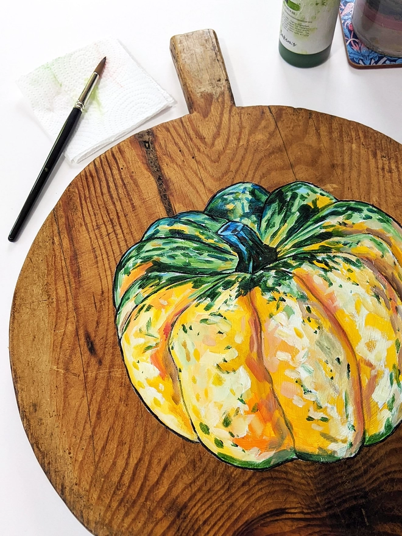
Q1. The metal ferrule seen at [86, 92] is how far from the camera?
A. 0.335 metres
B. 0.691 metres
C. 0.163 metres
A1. B.

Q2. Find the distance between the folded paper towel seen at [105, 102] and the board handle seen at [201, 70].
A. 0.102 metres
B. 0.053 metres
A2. A.

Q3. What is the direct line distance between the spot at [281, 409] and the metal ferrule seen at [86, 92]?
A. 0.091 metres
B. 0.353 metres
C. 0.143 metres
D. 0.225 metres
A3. B.

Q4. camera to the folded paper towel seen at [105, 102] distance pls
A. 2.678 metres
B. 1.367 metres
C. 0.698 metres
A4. C.

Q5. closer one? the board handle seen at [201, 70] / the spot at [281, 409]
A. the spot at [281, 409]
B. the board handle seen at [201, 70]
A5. A.

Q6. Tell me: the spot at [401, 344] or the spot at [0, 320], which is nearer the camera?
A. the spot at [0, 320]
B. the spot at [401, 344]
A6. B.

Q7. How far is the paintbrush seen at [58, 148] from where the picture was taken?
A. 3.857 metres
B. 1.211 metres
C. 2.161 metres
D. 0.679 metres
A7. D.

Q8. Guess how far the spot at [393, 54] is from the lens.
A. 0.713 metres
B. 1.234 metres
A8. A.

